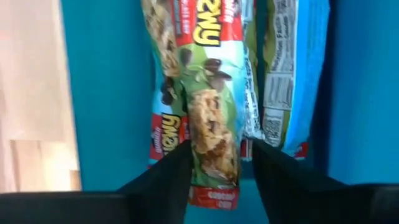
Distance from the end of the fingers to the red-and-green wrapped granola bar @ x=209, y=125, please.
1.8 centimeters

